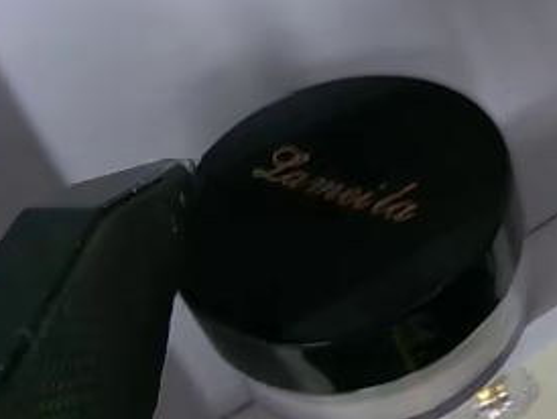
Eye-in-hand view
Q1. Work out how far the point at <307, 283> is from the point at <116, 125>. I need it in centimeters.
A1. Around 7.0 centimetres

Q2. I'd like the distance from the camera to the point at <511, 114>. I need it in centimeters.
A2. Around 16.4 centimetres

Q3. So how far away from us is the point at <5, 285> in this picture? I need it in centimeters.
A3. Around 7.0 centimetres

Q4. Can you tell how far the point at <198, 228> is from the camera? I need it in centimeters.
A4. Around 10.9 centimetres

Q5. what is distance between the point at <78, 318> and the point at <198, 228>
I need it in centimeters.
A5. Around 3.9 centimetres

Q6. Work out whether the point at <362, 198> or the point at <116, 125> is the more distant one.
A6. The point at <116, 125>

